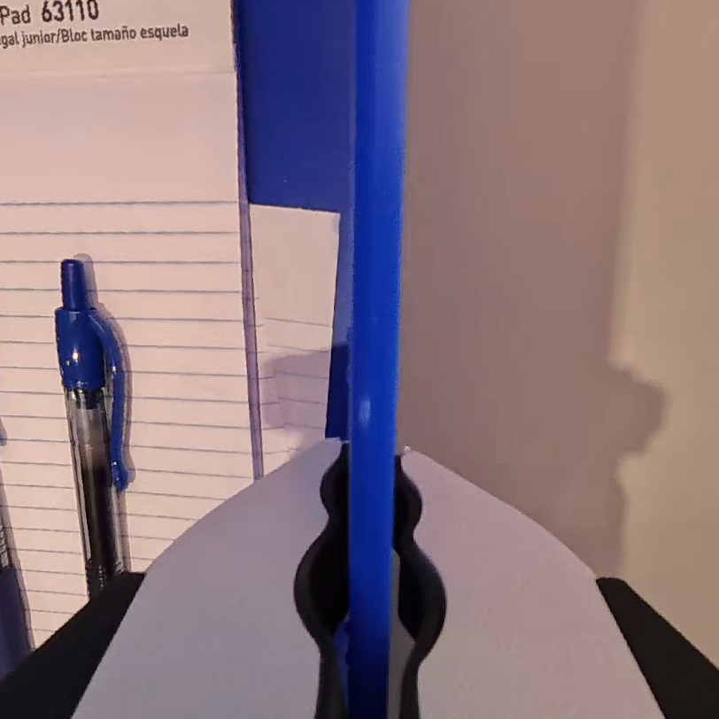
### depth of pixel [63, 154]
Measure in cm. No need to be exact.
18 centimetres

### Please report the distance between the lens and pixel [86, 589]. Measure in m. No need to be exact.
0.19 metres

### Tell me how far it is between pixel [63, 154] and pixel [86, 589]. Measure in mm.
112 millimetres

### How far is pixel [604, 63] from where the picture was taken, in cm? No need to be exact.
17 centimetres

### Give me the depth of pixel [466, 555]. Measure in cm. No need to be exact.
9 centimetres

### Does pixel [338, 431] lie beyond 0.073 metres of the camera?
yes

